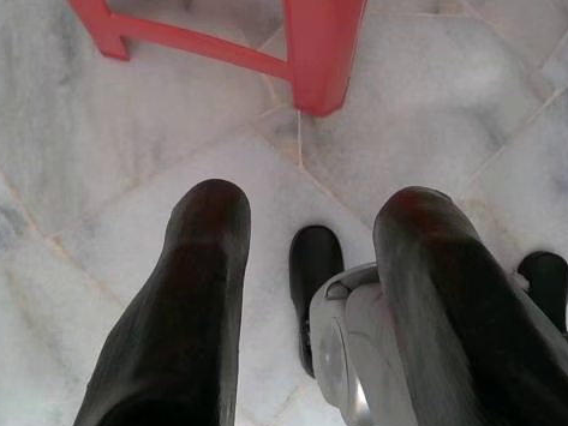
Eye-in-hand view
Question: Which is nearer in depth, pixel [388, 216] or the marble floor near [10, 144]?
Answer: pixel [388, 216]

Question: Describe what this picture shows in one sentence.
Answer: Two dark gripper fingers point over a pale marble-look tiled floor, with part of a red plastic piece of furniture at the top and a silver-grey object with black parts at the lower right.

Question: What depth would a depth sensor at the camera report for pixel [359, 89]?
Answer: 64.7 centimeters

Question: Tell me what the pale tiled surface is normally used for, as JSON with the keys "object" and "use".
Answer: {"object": "tiled floor", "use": "walking on and standing furniture on"}

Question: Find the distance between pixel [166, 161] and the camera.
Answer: 64.4 centimeters

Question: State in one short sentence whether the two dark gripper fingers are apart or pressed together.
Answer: The two gripper fingers are apart.

